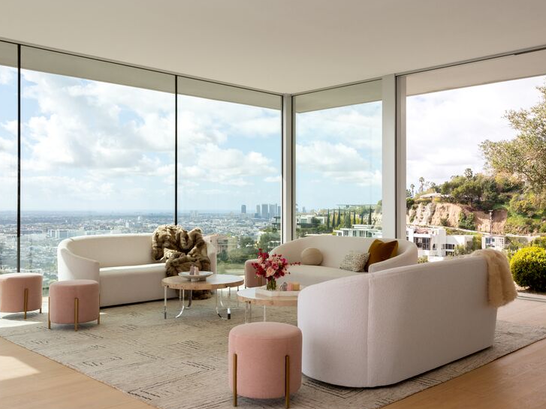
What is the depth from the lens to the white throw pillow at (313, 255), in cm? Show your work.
Edges: (300, 256), (323, 257)
Real size parallel to the image plane ~ 29.9 cm
Size in the image = sqrt((323 - 300)**2 + (257 - 256)**2) = 23 px
Focal length ~ 560 px
Depth = focal length * real size / size in the image = 560 * 29.9 / 23 = 728.0 cm
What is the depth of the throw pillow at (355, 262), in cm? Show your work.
Edges: (340, 262), (367, 261)
Real size parallel to the image plane ~ 32.0 cm
Size in the image = sqrt((367 - 340)**2 + (262 - 261)**2) = 27 px
Depth = focal length * real size / size in the image = 560 * 32.0 / 27 = 663.7 cm
